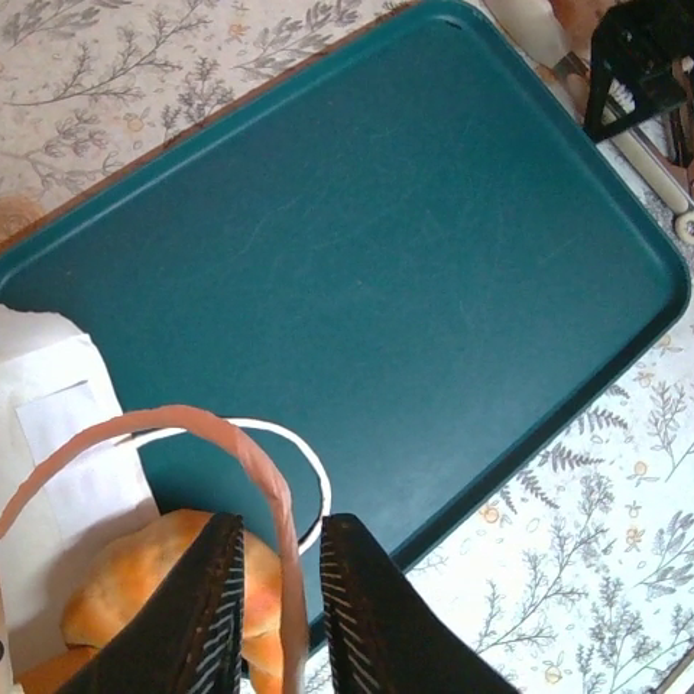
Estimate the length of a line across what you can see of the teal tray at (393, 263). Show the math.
Actual size ≈ 27.3 cm
Opposite edges: (204, 129), (503, 482)
Size in the image = sqrt((503 - 204)^2 + (482 - 129)^2) = 463 px
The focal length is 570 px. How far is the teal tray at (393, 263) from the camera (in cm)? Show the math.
Depth = focal length * actual size / size in the image = 570 * 27.3 / 463 = 33.6 cm
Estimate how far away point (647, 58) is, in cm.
32.0
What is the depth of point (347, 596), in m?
0.072
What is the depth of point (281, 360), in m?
0.323
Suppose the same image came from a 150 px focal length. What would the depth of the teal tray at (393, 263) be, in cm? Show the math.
Depth = focal length * actual size / size in the image = 150 * 27.3 / 463 = 8.8 cm
